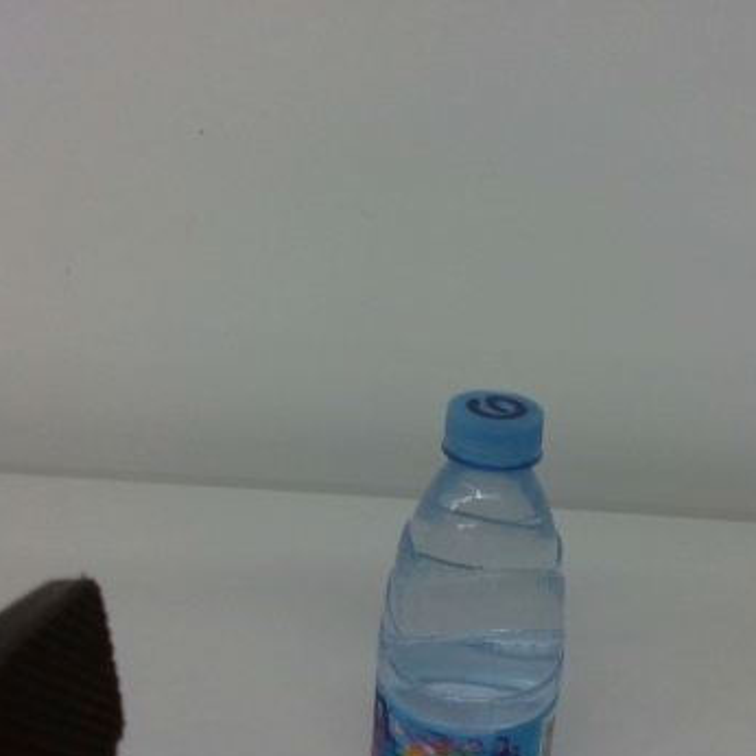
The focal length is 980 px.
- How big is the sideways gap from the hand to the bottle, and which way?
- Left by 3 millimetres
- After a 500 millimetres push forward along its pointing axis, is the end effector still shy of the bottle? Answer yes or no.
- No
